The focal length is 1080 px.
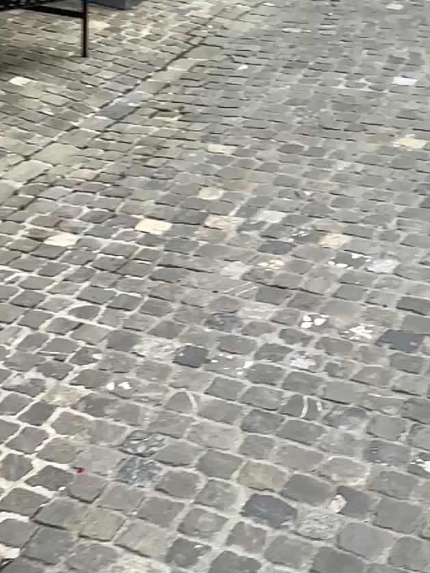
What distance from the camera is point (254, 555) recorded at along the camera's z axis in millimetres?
2165

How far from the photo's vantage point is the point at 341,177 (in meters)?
4.00

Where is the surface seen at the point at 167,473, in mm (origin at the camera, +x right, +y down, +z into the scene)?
(-105, 420, 2413)

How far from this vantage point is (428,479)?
240 centimetres

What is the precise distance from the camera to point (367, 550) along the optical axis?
218 centimetres

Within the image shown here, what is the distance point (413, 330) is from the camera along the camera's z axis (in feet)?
9.83

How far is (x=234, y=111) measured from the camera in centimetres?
472

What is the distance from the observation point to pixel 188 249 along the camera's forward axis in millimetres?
3486

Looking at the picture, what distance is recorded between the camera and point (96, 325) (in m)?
3.04

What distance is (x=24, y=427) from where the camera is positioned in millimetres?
2584

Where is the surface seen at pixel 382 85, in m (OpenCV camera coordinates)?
(0.74, -0.88, 5.03)
